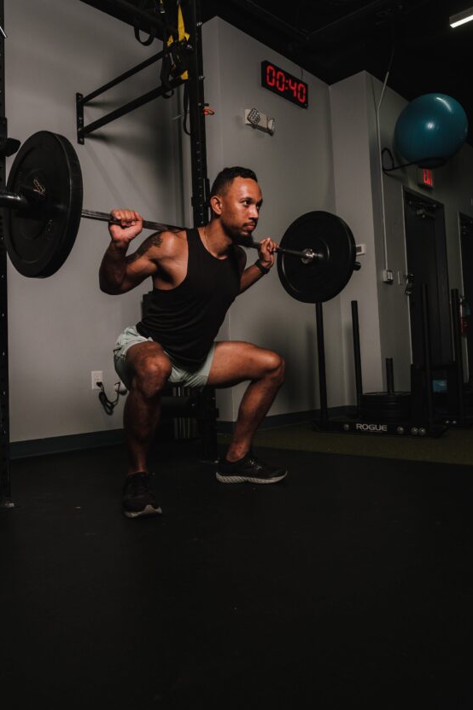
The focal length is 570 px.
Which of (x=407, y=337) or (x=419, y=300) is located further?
(x=407, y=337)

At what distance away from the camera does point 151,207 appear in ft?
11.3

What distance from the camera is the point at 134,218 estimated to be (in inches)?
66.1

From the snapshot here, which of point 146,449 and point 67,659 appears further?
point 146,449

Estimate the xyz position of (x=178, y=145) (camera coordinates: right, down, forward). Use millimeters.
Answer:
(-377, -1350, 3648)

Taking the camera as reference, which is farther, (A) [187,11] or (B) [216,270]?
(A) [187,11]

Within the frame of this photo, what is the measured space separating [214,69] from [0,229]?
7.53 feet

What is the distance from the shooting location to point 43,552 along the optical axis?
1379 millimetres

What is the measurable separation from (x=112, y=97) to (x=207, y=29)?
2.81 ft

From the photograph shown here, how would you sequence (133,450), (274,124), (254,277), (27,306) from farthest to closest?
(274,124) > (27,306) > (254,277) > (133,450)

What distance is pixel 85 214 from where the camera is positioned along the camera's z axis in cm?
166

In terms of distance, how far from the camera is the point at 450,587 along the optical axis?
3.64 ft

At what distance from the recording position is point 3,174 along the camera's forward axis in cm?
185

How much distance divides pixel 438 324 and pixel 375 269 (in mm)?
1366

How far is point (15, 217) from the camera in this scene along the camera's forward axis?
65.3 inches

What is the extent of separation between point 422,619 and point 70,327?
2.44 metres

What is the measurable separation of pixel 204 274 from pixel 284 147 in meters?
2.39

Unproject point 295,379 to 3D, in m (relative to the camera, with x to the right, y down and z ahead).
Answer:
(0.41, 0.17, 3.99)

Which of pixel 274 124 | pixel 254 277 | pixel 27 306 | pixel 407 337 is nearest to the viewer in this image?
pixel 254 277

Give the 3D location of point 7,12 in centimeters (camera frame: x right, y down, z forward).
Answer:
(-115, -171, 281)

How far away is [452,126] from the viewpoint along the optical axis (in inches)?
158

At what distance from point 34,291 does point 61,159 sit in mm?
1525

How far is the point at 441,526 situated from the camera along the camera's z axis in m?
1.49
